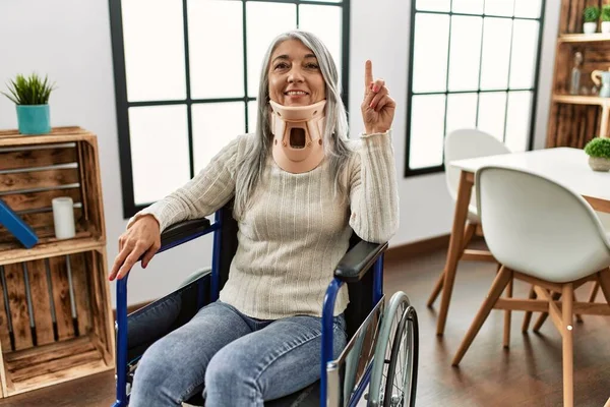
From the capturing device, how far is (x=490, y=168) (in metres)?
1.81

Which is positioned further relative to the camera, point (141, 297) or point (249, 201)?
point (141, 297)

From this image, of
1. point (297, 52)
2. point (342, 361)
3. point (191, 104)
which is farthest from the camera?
point (191, 104)

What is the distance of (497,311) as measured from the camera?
2.62 meters

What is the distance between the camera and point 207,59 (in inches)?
97.7

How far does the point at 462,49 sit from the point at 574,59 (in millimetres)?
947

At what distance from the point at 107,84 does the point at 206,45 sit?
0.48 m

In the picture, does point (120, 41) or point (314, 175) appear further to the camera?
point (120, 41)

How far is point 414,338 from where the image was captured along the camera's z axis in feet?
5.08

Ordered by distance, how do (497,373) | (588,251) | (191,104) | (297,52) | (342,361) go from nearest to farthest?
(342,361), (297,52), (588,251), (497,373), (191,104)

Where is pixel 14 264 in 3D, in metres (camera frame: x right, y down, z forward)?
(-1.03, 0.21, 2.08)

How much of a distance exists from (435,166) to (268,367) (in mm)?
2353

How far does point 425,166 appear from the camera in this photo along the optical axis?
330cm

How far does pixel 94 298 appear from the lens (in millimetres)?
2215

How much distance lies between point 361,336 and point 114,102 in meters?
1.44

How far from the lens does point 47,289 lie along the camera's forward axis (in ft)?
7.14

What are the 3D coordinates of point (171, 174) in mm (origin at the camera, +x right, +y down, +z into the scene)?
(-569, -123, 2496)

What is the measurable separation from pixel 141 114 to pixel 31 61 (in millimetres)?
458

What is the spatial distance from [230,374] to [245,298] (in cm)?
29

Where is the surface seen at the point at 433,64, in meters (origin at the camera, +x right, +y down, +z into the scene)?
(0.70, -0.76, 3.20)

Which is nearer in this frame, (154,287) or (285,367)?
(285,367)

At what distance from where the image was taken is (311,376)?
48.3 inches

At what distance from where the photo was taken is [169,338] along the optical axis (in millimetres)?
1250
